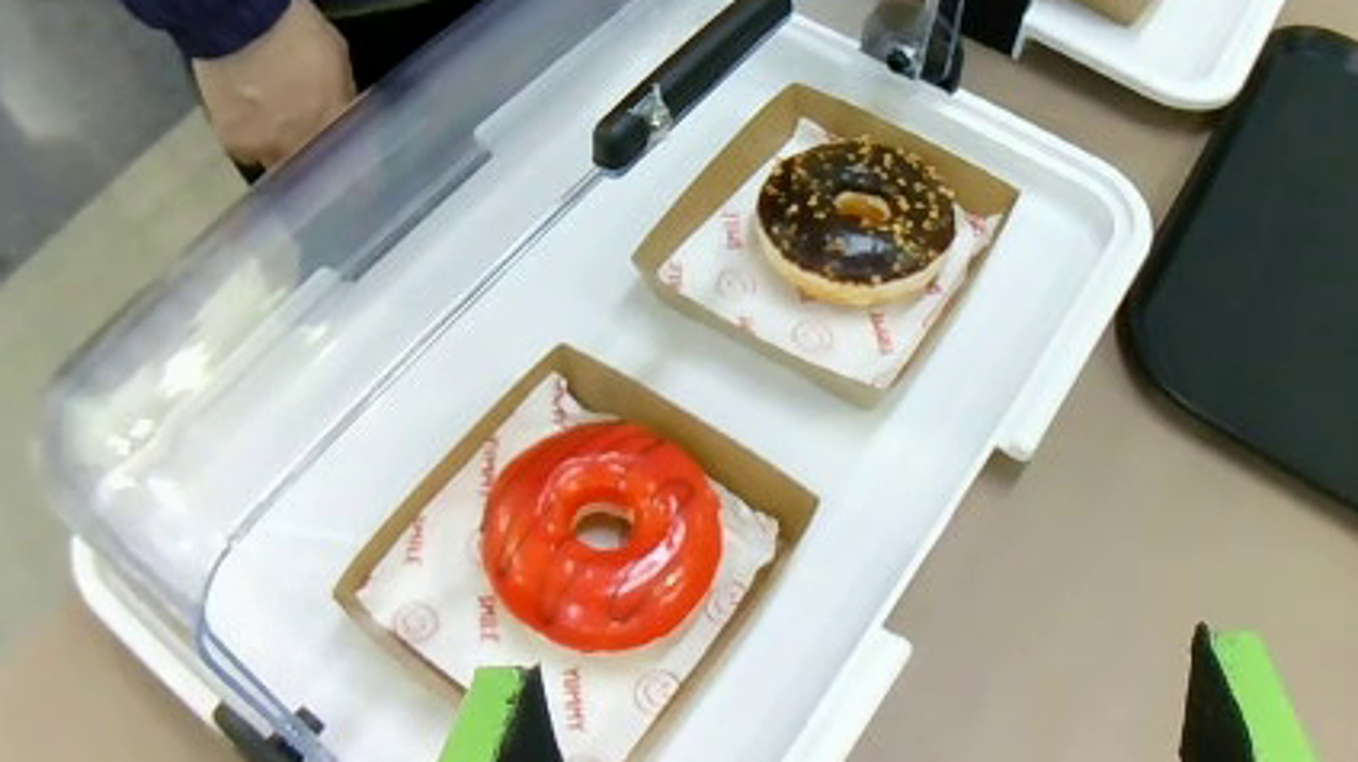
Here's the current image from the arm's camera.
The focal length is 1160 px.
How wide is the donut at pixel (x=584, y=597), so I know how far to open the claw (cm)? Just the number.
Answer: 8.9
